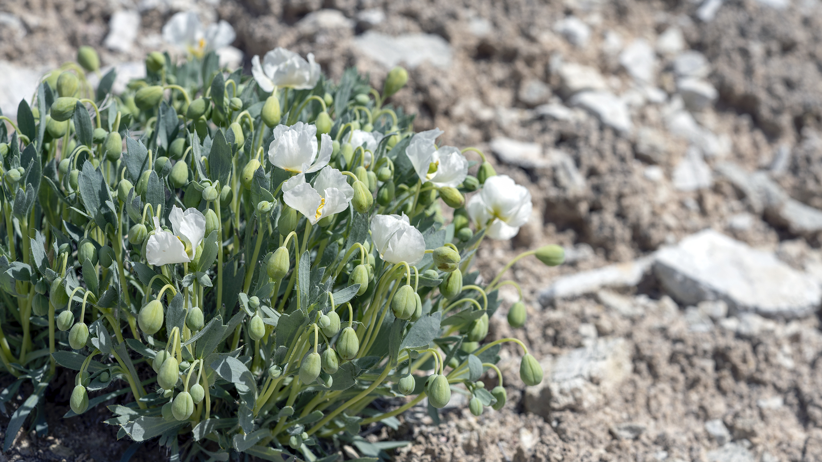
camera proximity the small stone at pixel [605, 109] vs the surface at [696, 33]: The small stone at pixel [605, 109]
Euclidean the pebble at pixel [405, 49]–the small stone at pixel [605, 109]: 15.3 cm
proximity winner the pebble at pixel [405, 49] vs the white poppy flower at pixel [196, 34]: The white poppy flower
closer: the surface at [622, 212] or the white blossom at pixel [318, 194]: The white blossom at pixel [318, 194]
